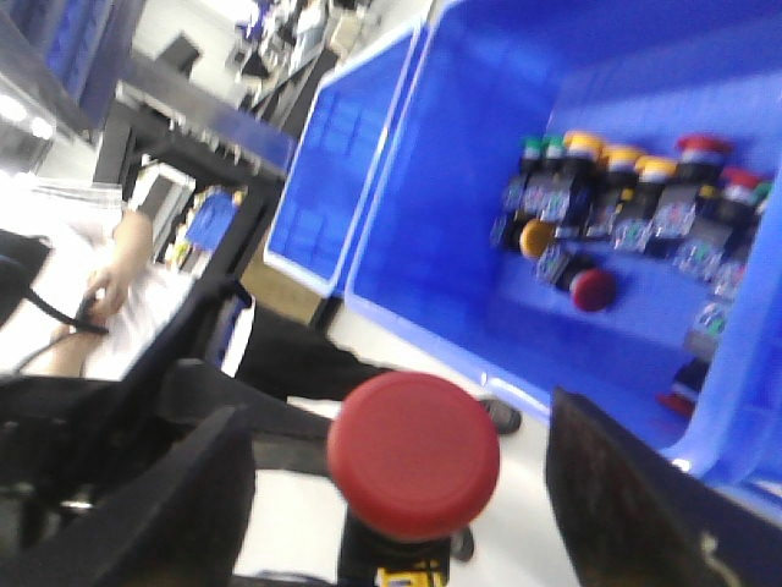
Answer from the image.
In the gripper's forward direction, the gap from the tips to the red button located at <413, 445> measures 1.3 cm.
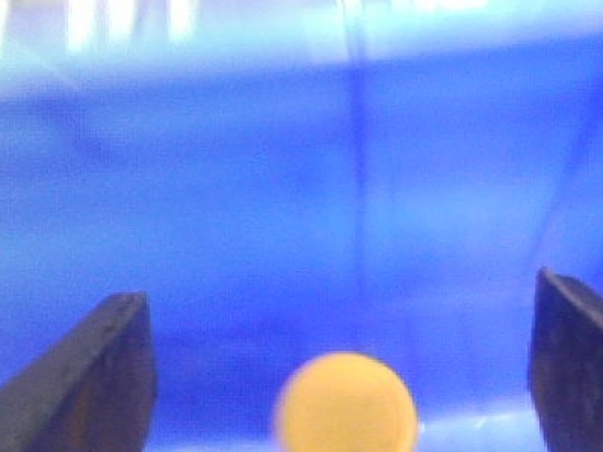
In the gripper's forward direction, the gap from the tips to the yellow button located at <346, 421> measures 8.7 cm.
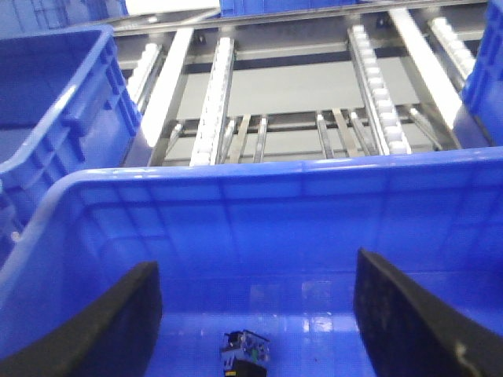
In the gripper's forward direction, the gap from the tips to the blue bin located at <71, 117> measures 34.2 cm.
